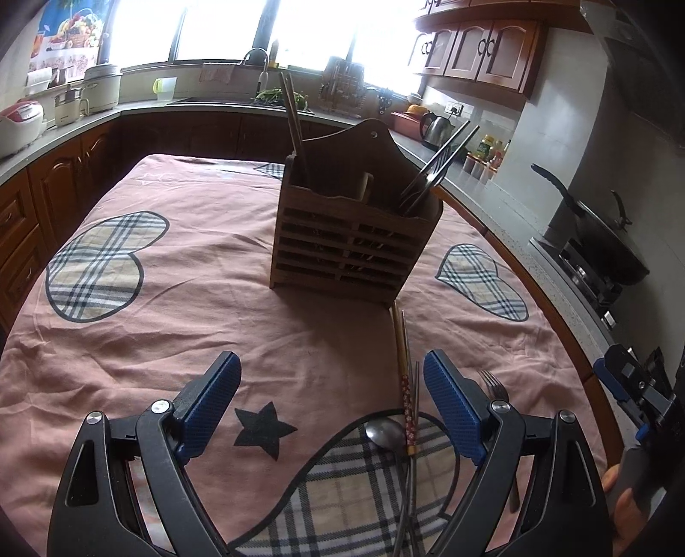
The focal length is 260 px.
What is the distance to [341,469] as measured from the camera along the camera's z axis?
6.19 inches

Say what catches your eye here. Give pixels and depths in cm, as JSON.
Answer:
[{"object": "slatted wooden utensil holder", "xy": [351, 240], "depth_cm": 24.2}, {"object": "table", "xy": [129, 343], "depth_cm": 17.5}, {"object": "metal fork", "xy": [492, 381], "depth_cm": 24.1}, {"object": "metal spoon", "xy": [383, 431], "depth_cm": 18.5}]

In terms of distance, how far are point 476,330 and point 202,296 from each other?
0.333 meters

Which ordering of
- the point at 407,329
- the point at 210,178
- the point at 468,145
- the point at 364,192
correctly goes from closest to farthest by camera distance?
the point at 364,192 → the point at 407,329 → the point at 210,178 → the point at 468,145

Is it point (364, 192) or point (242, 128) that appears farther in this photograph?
point (242, 128)

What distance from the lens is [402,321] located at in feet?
0.947

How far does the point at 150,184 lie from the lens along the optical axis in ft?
1.253

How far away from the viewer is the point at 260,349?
217 millimetres

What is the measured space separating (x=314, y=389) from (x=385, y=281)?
0.442ft

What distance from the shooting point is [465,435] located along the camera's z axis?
0.068 meters

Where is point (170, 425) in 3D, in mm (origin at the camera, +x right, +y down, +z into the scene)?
(-50, 45, 62)

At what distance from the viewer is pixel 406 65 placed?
1.371 metres

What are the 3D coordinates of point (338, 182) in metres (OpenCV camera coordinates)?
(0.008, -0.101, 0.258)

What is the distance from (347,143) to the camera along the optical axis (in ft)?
0.786

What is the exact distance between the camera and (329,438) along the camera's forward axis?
0.174 meters

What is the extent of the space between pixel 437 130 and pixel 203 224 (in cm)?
146.0

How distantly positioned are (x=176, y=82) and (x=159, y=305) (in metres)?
1.886

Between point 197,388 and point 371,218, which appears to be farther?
point 371,218
